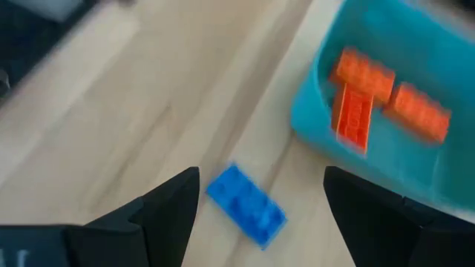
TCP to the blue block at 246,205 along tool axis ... 56 millimeters
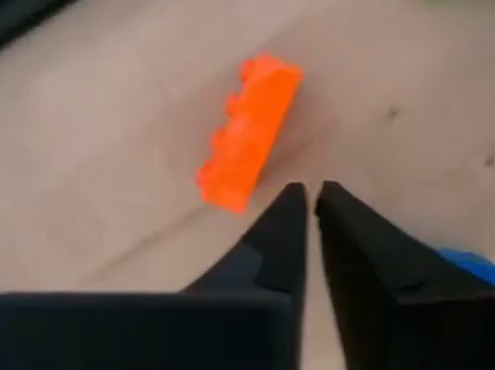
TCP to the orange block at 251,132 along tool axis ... 73 millimeters
